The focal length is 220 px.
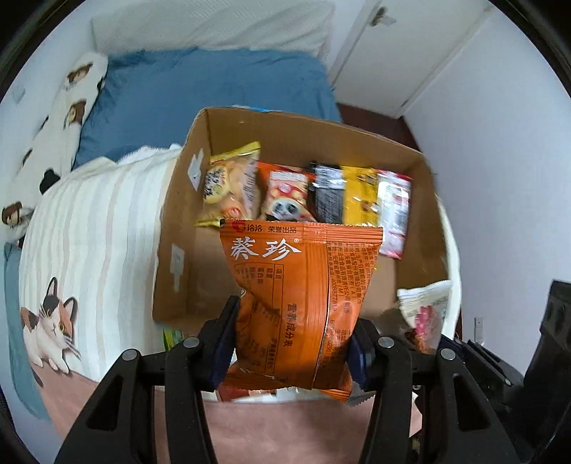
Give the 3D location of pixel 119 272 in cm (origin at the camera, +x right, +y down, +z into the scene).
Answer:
(-25.0, 3.7, 25.5)

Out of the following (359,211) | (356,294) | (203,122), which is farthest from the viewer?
(359,211)

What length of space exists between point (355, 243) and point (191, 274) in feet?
0.795

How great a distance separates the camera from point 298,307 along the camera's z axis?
8.9 cm

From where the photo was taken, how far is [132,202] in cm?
26.7

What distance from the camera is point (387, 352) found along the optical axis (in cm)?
6.9

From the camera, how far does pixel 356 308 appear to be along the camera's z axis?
90mm

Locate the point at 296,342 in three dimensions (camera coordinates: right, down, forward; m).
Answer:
(0.004, 0.041, 0.088)

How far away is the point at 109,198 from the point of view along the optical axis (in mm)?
255

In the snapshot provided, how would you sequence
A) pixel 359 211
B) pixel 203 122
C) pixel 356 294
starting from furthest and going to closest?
pixel 359 211
pixel 203 122
pixel 356 294

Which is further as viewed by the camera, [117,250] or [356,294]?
[117,250]

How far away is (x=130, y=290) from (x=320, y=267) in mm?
297

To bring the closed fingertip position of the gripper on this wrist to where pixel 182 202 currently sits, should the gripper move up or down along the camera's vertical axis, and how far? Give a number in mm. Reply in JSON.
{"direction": "up", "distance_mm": 86}

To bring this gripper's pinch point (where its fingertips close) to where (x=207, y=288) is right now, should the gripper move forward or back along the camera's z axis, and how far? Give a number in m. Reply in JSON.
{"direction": "forward", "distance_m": 0.144}

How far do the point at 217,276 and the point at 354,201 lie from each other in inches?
8.59

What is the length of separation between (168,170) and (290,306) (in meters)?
0.309

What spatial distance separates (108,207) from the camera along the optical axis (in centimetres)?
25.4

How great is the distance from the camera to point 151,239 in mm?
273

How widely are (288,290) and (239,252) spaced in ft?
0.085

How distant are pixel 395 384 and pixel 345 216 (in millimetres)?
267

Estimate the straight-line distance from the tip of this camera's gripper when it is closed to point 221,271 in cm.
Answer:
17.7

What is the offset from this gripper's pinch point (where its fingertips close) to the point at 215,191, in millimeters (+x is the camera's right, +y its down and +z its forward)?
(-89, -104, 125)

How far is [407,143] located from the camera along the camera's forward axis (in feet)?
5.917

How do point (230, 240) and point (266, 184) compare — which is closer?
point (230, 240)

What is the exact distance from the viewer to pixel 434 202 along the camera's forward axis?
27.2 centimetres

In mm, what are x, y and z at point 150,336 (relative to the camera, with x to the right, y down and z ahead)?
(-196, 127, 250)
